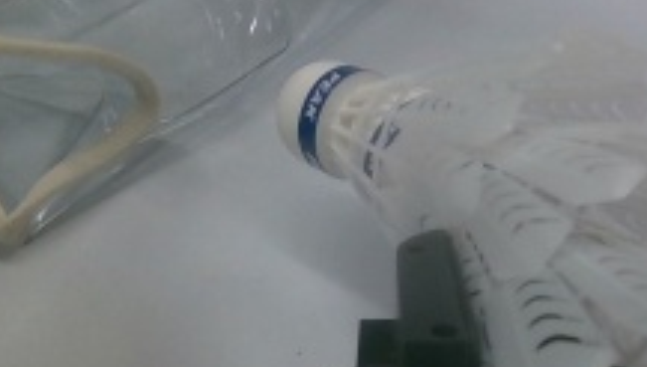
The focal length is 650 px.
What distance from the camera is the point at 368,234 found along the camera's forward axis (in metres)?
0.180

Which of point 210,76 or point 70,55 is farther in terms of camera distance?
point 210,76

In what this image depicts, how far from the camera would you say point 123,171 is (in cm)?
23.2

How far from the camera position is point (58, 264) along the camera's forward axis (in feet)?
0.684

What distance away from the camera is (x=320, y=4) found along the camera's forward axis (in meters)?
0.276

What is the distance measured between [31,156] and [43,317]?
0.076 m

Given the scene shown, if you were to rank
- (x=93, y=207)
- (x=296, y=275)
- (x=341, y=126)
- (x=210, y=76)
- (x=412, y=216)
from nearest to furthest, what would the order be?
(x=412, y=216) → (x=341, y=126) → (x=296, y=275) → (x=93, y=207) → (x=210, y=76)

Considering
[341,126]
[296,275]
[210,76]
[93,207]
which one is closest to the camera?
[341,126]

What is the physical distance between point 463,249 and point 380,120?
45 mm

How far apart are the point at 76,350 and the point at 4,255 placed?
0.056 metres

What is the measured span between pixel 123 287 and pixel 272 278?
4.6 cm

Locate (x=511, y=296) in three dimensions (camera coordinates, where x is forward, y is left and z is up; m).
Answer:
(0.080, -0.024, -0.015)

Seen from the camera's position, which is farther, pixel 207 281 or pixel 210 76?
pixel 210 76

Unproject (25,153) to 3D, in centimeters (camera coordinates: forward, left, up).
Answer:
(25.0, 10.7, 1.0)

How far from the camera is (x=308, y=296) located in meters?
0.171

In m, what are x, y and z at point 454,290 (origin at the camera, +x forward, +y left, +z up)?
(0.082, -0.017, -0.014)

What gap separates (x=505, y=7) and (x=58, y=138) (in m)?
0.170

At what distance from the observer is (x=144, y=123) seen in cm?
22.6

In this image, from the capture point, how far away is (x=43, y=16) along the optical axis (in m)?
0.339

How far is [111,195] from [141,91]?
0.118 ft

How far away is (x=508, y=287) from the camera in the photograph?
82 mm

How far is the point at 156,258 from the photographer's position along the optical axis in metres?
0.198

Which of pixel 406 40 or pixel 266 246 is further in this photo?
pixel 406 40
